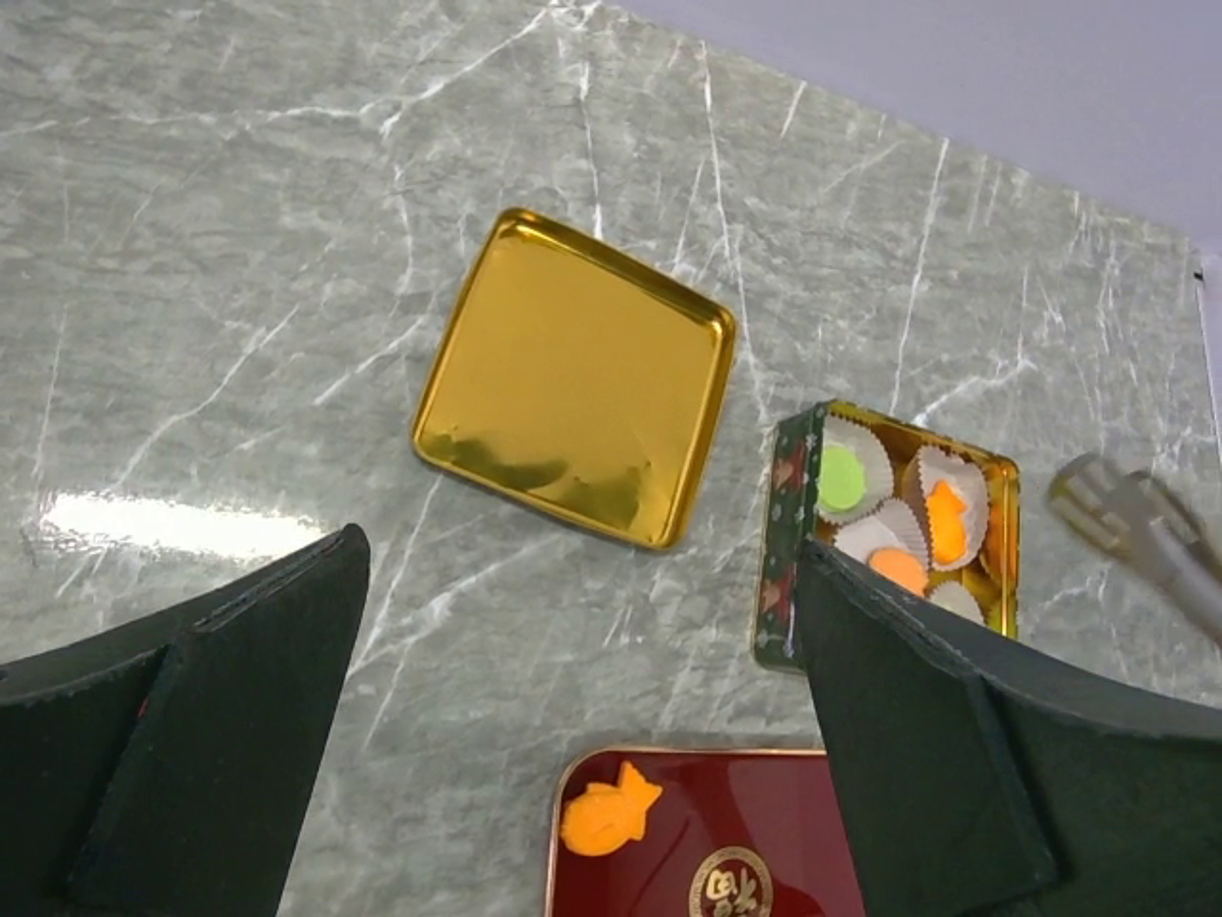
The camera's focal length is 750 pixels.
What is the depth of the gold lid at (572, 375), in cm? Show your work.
Actual span ≈ 18.0 cm
Edge pixels: (449, 326), (713, 432)
Span in the image = sqrt((713 - 449)^2 + (432 - 326)^2) = 284 px
Depth = focal length * actual span / span in the image = 750 * 18.0 / 284 = 47.5 cm
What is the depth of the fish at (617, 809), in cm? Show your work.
Actual span ≈ 6.1 cm
Edge pixels: (564, 843), (656, 785)
Span in the image = sqrt((656 - 564)^2 + (843 - 785)^2) = 109 px
Depth = focal length * actual span / span in the image = 750 * 6.1 / 109 = 42.0 cm
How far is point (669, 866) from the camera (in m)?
0.423
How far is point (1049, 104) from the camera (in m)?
0.614
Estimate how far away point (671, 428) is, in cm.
48.5
